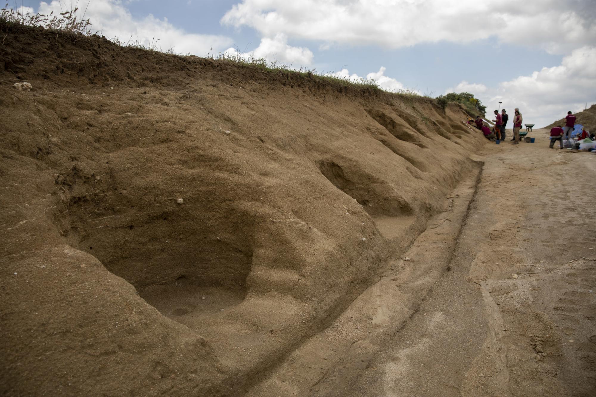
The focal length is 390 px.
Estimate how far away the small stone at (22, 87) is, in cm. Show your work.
Edges: (13, 86), (32, 87)
True span ≈ 18.6 cm
Apparent span = √((32 − 13)² + (87 − 86)²) = 19 px
Depth = focal length × true span ÷ apparent span = 390 × 18.6 ÷ 19 = 381.8 cm
